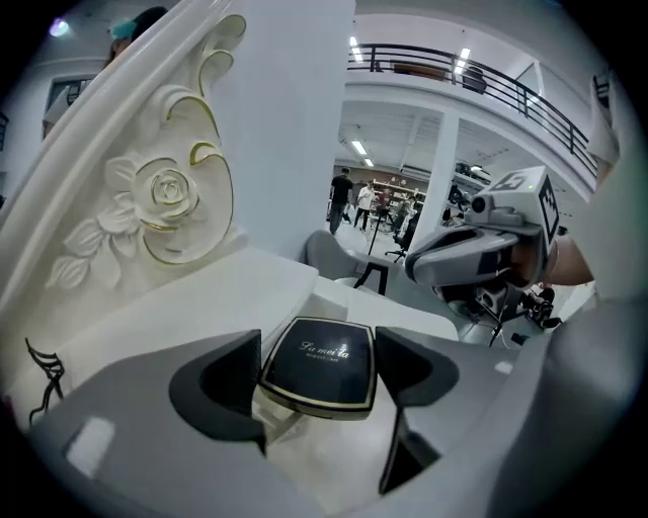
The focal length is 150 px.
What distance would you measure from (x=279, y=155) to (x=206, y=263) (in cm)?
25.7

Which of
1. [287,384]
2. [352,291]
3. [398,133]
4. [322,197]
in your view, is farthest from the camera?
[398,133]

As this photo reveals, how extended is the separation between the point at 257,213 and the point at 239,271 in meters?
0.15

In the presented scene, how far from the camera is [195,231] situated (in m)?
0.15

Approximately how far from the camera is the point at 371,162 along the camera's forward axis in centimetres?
356.4

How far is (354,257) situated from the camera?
777mm

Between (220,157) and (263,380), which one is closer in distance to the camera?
(263,380)

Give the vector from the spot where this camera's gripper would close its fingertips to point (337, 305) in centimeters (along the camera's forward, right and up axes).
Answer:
(7.3, 1.2, -0.7)

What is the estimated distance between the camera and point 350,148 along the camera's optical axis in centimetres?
338.2

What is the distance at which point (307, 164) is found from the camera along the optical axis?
389mm

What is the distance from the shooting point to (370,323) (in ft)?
0.82

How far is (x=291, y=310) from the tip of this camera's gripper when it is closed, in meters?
0.05

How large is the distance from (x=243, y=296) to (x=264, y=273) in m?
0.05

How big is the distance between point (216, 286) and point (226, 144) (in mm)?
199

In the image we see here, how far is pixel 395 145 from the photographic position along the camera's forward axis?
10.094ft

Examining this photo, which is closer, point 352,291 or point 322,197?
point 352,291

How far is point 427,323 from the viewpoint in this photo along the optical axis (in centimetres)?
25.9

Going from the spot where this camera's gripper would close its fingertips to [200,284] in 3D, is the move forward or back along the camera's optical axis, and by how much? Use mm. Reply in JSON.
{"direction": "forward", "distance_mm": 35}

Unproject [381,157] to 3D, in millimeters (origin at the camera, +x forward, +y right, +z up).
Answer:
(3561, 1617, 2702)

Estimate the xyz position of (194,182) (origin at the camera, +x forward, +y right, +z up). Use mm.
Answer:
(121, -130, 76)

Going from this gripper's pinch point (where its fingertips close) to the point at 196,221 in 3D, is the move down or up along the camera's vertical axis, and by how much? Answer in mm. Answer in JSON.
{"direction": "up", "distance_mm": 94}

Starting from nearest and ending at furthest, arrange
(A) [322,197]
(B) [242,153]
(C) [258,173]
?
(B) [242,153] → (C) [258,173] → (A) [322,197]

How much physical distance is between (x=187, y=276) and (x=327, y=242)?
1.708 feet

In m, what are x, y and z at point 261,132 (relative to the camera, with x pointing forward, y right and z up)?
(0.216, -0.106, 0.221)

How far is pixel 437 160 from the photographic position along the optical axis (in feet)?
5.24

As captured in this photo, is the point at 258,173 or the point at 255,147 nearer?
the point at 255,147

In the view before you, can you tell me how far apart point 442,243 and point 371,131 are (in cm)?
397.5
